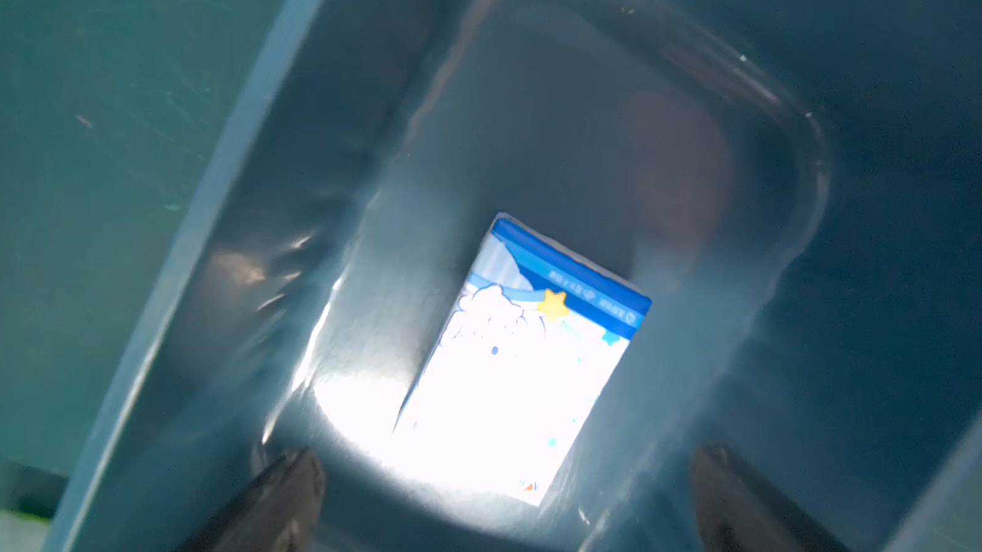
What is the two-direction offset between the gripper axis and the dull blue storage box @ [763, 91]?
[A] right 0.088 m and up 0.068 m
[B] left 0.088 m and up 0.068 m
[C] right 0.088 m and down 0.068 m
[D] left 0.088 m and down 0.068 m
[A] right 0.088 m and up 0.068 m
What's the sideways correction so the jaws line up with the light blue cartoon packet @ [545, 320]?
Right 0.013 m.
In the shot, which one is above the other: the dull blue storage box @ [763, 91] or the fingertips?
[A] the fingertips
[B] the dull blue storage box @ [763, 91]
[B] the dull blue storage box @ [763, 91]
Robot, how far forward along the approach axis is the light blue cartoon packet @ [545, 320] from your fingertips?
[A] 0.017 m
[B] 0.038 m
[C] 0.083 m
[B] 0.038 m
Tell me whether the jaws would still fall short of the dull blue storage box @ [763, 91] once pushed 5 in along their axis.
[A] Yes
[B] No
[B] No
